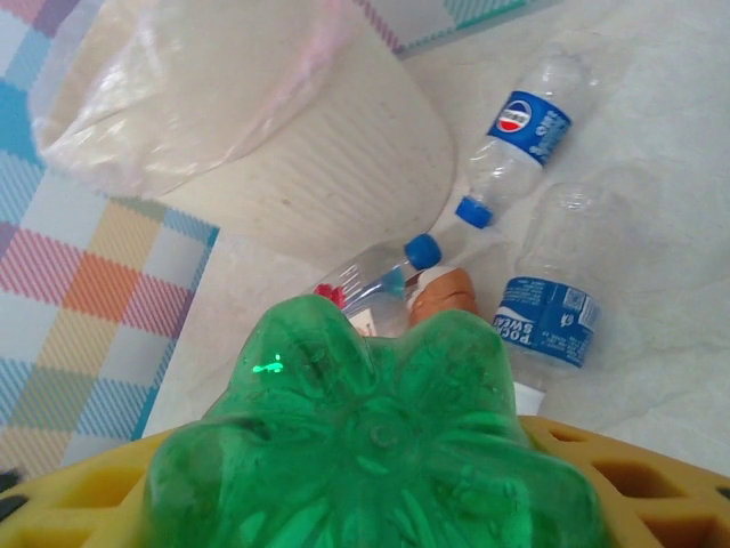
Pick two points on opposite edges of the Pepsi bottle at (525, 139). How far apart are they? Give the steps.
Physical size ≈ 5.3 cm
Edges: (496, 119), (550, 156)
Size in the image = √((550 − 496)² + (156 − 119)²) = 65 px
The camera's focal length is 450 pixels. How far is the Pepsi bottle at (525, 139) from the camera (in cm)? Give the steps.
Distance = focal length × physical size / size in the image = 450 × 5.3 / 65 = 36.7 cm
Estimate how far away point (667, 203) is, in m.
0.316
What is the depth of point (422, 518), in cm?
5.2
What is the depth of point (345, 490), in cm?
5.4
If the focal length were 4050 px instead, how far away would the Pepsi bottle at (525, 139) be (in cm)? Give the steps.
Distance = focal length × physical size / size in the image = 4050 × 5.3 / 65 = 330.2 cm
